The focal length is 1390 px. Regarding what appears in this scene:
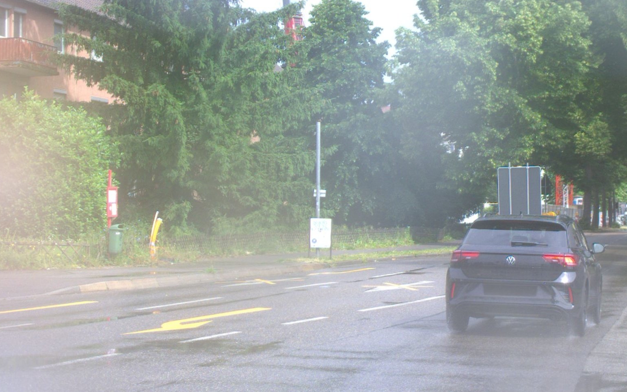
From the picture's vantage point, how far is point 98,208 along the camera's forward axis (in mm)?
43938

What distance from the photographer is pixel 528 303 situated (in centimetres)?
1697

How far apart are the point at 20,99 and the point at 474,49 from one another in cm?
1885

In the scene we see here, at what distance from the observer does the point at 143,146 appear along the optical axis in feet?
154

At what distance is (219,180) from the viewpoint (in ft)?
156

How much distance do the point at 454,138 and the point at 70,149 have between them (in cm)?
3160

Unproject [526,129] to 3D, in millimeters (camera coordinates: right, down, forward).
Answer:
(10667, -3289, 69845)

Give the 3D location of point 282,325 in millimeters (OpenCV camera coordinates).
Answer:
(-420, 1756, 18966)

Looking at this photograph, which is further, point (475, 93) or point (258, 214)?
point (475, 93)

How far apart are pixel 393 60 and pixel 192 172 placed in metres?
28.0

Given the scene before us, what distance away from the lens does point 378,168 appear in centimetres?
6912

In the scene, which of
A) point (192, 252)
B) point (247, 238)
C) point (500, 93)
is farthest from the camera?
point (500, 93)

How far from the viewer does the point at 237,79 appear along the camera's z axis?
47.2m

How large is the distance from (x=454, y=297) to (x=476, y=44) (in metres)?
39.4

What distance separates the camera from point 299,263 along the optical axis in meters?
38.9

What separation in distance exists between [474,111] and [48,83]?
704 inches

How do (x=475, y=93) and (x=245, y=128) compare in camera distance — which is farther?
(x=475, y=93)

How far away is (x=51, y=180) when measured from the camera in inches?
1708

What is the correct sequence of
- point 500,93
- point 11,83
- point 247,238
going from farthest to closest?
point 500,93 → point 11,83 → point 247,238

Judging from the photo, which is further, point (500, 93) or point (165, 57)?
point (500, 93)

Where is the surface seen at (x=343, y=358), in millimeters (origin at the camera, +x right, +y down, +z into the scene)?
(321, 1726, 14915)

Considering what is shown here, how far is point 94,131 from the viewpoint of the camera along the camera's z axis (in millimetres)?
44695

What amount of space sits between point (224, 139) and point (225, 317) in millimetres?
26939
